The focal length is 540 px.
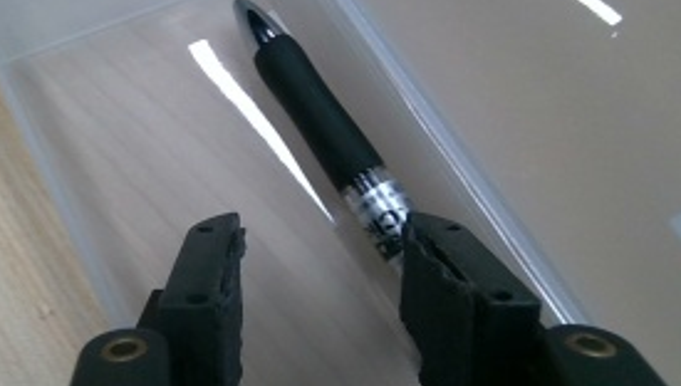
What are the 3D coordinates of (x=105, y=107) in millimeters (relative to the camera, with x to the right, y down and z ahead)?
(-55, -20, 120)

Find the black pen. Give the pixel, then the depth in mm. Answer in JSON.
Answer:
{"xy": [323, 124], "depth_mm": 103}

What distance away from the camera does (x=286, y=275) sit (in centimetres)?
11.5

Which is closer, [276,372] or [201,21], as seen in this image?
[276,372]

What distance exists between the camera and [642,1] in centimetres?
17.2

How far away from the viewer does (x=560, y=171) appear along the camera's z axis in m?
0.142

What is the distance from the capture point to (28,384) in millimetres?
95

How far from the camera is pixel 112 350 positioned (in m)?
0.063

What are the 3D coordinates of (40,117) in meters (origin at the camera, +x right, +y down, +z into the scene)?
(-0.068, -0.017, 0.116)

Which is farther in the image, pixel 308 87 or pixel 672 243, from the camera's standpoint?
pixel 672 243

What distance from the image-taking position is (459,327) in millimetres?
73

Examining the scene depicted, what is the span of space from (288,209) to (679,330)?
0.310 ft

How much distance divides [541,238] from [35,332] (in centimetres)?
11.3

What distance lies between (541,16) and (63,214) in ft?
0.451

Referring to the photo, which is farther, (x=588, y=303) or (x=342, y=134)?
(x=588, y=303)

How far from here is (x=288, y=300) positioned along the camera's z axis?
0.113 m

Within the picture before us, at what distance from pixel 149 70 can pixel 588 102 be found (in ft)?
0.375

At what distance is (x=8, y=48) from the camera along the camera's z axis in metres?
0.121
